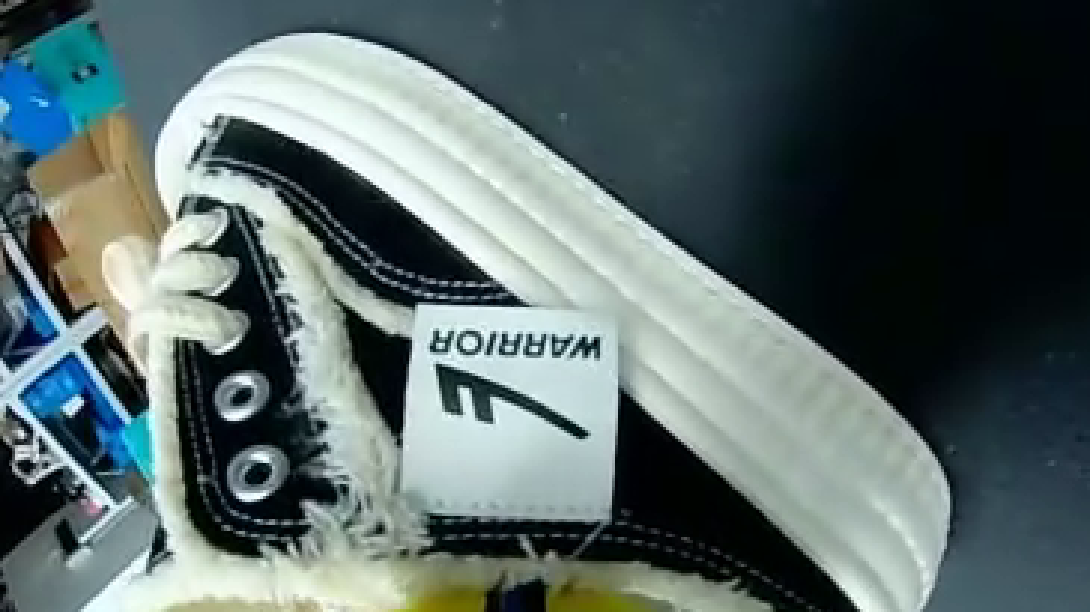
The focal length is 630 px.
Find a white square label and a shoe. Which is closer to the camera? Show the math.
White square label: pixel (509, 386), depth ≈ 10.5 cm
Shoe: pixel (350, 192), depth ≈ 12.9 cm
Compare the depths: 10.5 < 12.9
Closer to the camera: white square label
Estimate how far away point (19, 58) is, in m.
1.01
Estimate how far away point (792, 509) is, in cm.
9.5
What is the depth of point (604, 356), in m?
0.11
